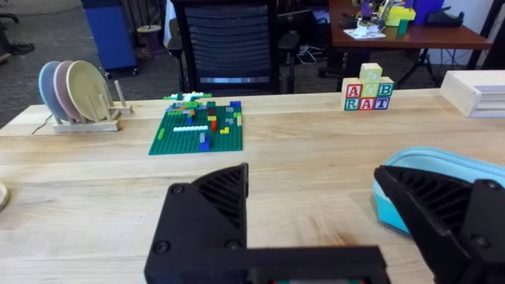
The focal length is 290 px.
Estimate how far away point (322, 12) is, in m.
3.368
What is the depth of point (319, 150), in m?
0.487
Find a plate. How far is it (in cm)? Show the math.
Location: (84, 79)
Edges: (84, 62), (87, 118)
Size in the image = sqrt((87 - 84)^2 + (118 - 62)^2) = 56 px
Actual size ≈ 11.2 cm
Distance = focal length * actual size / size in the image = 290 * 11.2 / 56 = 58.0 cm
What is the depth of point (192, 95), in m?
0.573
